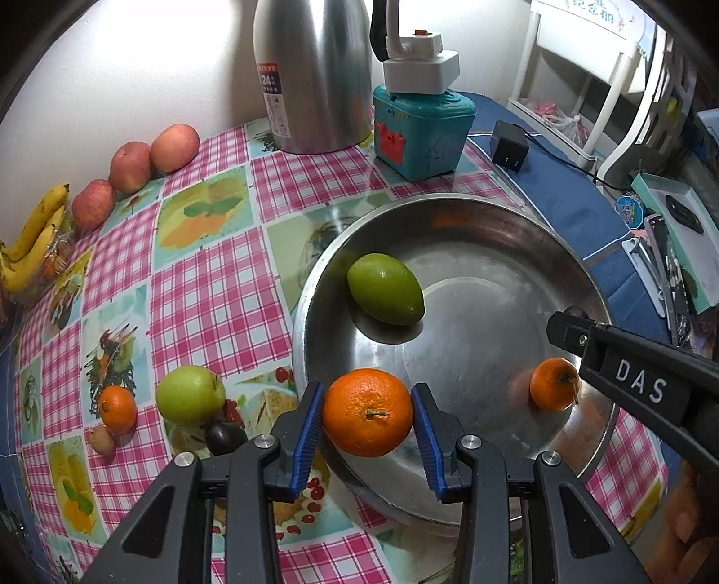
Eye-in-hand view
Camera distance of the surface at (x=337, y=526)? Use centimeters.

approximately 13.3 cm

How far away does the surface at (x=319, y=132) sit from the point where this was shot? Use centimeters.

approximately 24.9 cm

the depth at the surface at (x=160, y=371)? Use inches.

approximately 6.7 in

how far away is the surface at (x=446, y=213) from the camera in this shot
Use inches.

approximately 7.8 in

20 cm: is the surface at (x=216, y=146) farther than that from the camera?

yes

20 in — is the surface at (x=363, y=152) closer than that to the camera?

yes

